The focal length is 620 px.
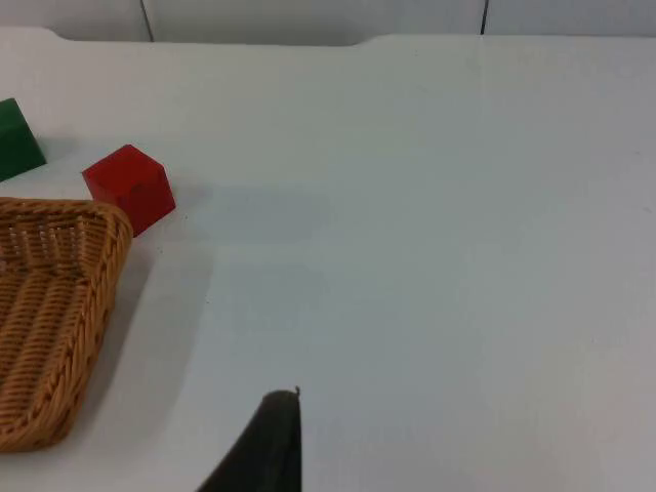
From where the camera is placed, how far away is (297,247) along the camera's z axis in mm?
521

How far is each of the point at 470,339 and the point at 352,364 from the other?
0.09 m

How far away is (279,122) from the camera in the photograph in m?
0.63

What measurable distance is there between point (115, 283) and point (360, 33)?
461mm

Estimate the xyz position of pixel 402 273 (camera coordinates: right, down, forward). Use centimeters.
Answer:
(6.0, 0.7, 49.7)

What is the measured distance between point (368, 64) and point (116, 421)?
46.5 cm

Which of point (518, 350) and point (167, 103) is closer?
point (518, 350)

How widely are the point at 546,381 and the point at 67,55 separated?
631 mm

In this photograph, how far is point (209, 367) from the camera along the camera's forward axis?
44.9 centimetres

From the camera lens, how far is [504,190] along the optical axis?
0.55 metres

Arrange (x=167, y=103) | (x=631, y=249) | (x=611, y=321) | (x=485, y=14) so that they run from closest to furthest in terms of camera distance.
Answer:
(x=611, y=321), (x=631, y=249), (x=167, y=103), (x=485, y=14)

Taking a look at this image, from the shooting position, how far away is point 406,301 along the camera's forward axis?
1.570 ft

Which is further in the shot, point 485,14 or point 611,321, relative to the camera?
point 485,14

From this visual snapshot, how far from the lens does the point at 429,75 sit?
675 millimetres

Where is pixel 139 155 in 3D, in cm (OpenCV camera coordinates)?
(-15.8, -9.2, 53.2)

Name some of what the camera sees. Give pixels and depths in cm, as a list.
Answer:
- red cube (129, 189): 50.7 cm

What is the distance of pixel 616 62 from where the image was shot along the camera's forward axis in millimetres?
675

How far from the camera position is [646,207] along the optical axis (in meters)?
0.53
